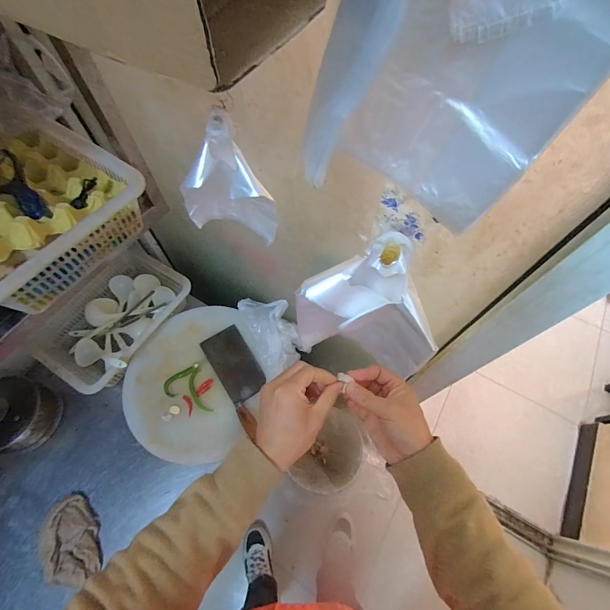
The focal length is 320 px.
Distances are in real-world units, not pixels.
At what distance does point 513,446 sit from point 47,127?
6.360 feet

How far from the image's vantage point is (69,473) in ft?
2.33

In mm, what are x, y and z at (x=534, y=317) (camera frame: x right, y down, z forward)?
(258, 14, 358)

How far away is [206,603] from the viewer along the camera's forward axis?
1.12m

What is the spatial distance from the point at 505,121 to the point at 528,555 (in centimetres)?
171.5

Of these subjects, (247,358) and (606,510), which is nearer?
(247,358)

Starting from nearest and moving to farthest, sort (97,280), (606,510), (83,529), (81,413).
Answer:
(83,529) → (81,413) → (97,280) → (606,510)

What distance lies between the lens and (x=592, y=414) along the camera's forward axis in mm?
1548

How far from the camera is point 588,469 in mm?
1342

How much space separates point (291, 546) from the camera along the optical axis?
4.215ft

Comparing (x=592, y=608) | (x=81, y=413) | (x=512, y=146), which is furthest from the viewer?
(x=592, y=608)

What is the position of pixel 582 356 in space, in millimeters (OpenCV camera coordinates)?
(1442, 267, 1656)

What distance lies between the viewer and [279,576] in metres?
1.25

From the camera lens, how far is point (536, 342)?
1.60 m

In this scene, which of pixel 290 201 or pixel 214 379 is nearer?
pixel 290 201

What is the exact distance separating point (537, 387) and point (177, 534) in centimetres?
184.5

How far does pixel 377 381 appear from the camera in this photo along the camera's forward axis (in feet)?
1.41

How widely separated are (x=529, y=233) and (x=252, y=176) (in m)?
0.33

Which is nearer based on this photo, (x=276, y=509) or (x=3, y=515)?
(x=3, y=515)

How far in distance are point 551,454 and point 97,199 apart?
1.92 m

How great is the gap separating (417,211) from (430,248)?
5.6cm

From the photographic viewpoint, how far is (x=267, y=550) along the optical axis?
1.22 meters

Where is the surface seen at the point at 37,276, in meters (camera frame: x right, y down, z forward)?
(-0.339, -0.036, 0.404)
